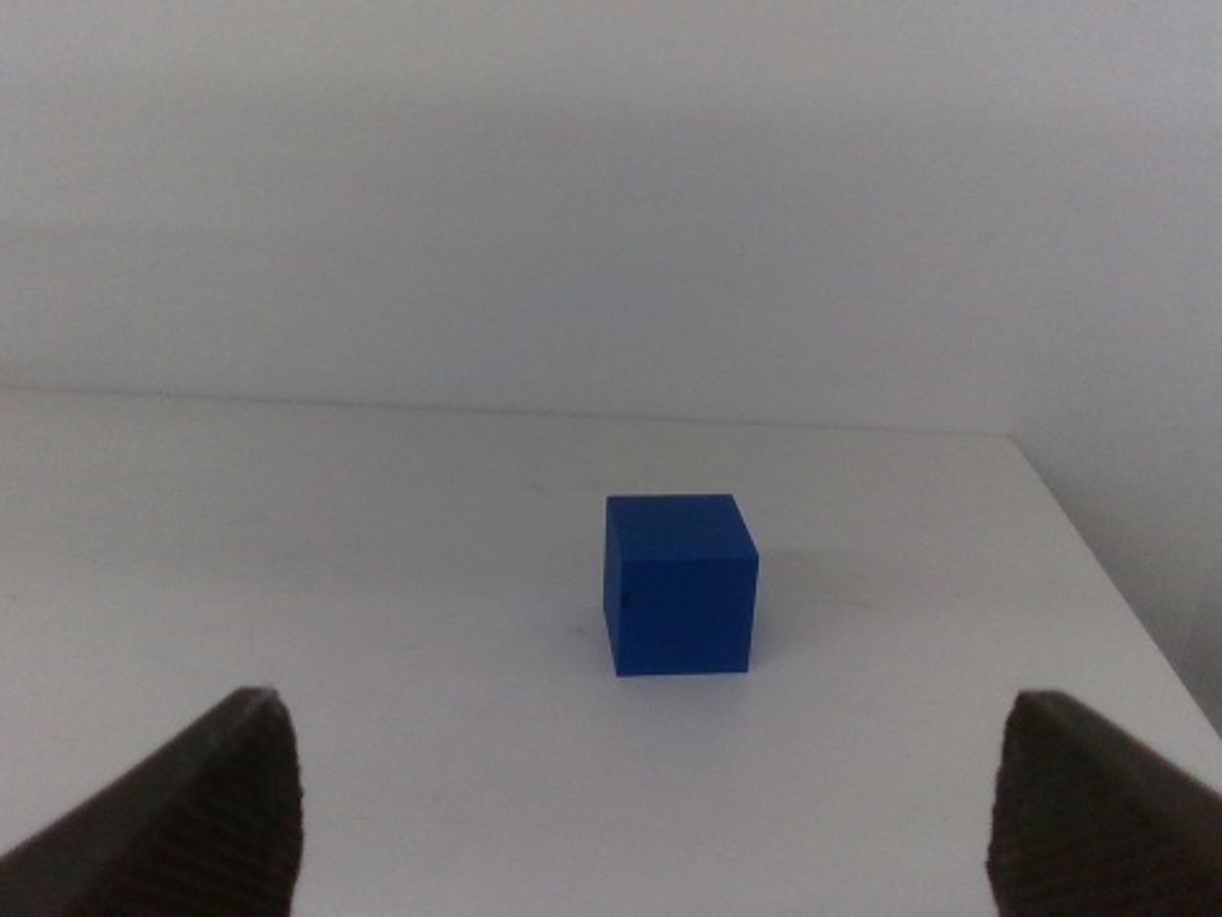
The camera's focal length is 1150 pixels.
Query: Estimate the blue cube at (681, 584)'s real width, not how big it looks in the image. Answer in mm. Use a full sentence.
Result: The breadth of the blue cube at (681, 584) is about 56 mm.
